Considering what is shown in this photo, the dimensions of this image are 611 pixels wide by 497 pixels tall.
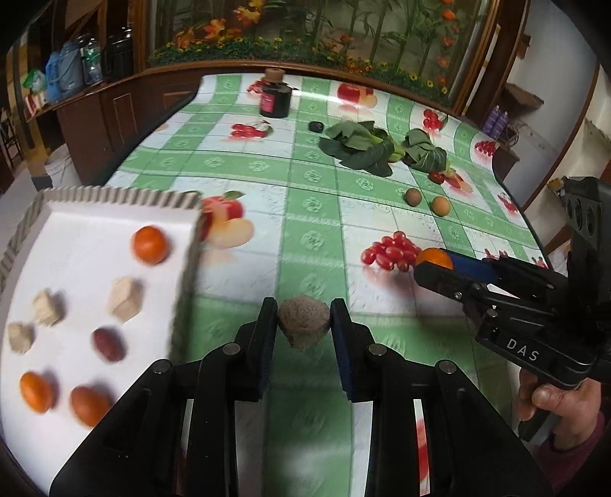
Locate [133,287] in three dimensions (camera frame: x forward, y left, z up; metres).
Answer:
(0.138, 0.124, -0.027)

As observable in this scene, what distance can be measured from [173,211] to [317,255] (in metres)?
0.136

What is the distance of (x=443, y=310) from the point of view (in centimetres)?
19.7

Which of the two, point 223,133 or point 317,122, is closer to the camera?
point 223,133

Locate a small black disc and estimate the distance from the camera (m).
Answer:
(316, 125), 0.354 m

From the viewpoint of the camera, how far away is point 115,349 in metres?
0.111

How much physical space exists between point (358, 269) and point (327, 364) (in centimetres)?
9.0

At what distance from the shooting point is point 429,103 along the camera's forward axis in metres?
0.972

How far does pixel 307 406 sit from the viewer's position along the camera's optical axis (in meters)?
0.133

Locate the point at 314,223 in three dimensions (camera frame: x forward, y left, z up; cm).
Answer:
(23.3, -1.2, 2.6)

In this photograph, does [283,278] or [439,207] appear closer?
[283,278]

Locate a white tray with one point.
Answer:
(76, 214)

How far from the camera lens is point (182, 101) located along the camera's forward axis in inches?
14.97

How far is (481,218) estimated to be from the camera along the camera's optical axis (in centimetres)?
31.8

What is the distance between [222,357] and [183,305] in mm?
90

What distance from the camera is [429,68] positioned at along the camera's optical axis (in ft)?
2.937

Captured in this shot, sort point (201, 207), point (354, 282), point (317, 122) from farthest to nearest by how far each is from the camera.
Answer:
point (317, 122)
point (354, 282)
point (201, 207)

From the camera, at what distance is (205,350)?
14.5 centimetres

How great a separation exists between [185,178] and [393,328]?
269mm
